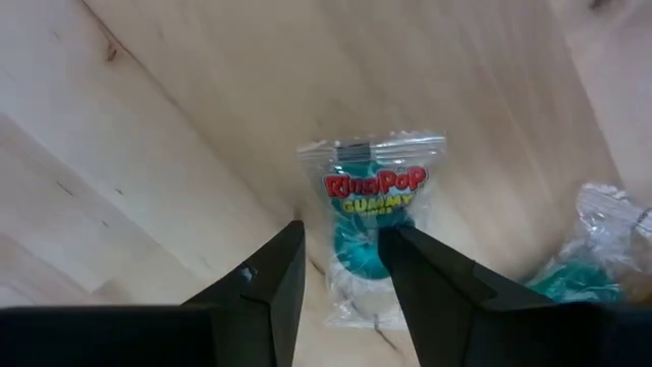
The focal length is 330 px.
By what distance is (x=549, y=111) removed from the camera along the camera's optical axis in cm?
8.1

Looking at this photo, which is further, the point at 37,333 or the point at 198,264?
the point at 198,264

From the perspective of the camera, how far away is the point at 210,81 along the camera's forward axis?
0.268 ft

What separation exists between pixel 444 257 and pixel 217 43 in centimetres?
7.4

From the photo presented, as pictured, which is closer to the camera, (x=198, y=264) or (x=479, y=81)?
(x=479, y=81)

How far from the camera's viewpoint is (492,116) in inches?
3.23

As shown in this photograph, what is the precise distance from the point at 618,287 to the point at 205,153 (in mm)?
132

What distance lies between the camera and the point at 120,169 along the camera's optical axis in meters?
0.095

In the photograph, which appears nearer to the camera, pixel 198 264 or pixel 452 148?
pixel 452 148

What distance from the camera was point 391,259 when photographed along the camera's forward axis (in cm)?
10.0

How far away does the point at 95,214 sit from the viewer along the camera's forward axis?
10.3 centimetres

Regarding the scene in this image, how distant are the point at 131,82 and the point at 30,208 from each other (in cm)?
5.9

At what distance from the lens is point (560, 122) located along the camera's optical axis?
0.269 ft

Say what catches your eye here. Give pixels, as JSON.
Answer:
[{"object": "clear Ring Pop Gummy packet", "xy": [372, 199]}]

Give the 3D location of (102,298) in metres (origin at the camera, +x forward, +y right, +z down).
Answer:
(0.121, -0.082, 0.043)

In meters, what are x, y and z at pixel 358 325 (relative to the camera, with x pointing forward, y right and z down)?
(0.120, 0.012, 0.052)

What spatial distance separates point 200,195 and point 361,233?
0.048m

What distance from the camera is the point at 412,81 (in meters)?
0.079
